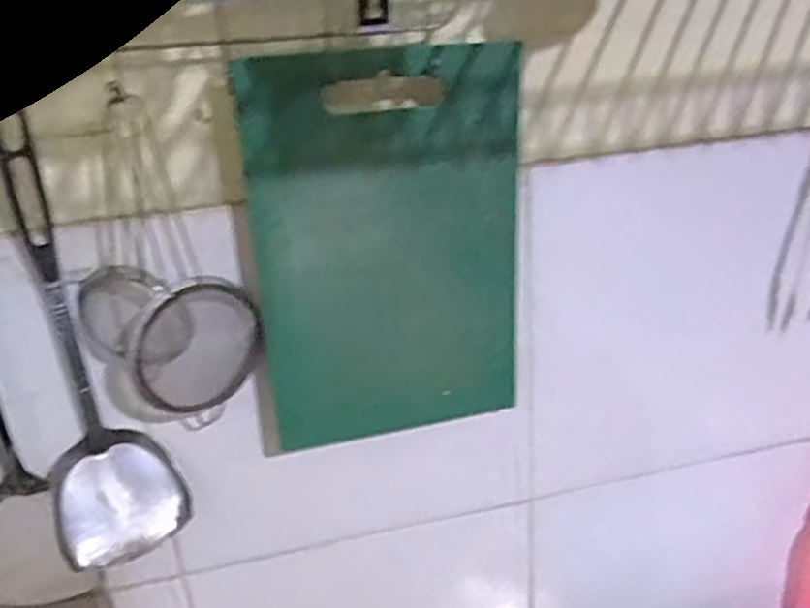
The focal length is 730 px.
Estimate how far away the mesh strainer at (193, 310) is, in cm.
48.2
